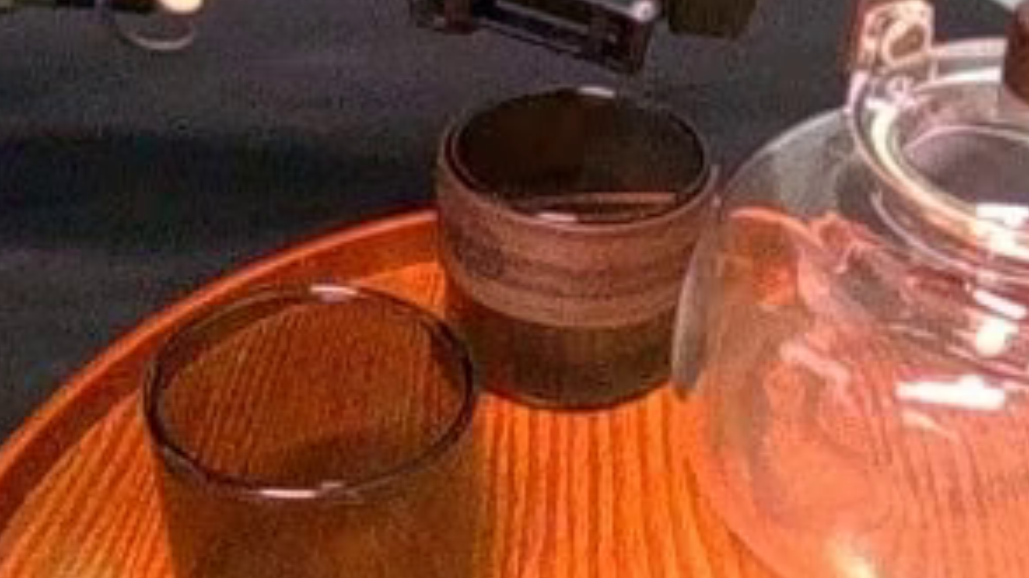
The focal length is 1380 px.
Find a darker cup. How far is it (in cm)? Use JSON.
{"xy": [306, 408], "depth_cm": 31.8}
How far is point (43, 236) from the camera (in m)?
0.429
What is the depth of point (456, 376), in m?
0.286
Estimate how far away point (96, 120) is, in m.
0.485
